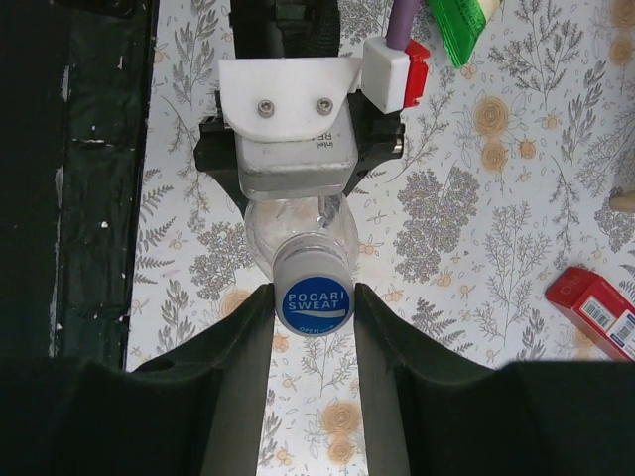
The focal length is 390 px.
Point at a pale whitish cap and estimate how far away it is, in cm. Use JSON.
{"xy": [312, 277], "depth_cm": 13.6}
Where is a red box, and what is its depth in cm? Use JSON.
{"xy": [580, 293], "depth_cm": 41.0}
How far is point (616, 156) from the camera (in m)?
0.43
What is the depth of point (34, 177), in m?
0.35
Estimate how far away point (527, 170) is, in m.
0.42
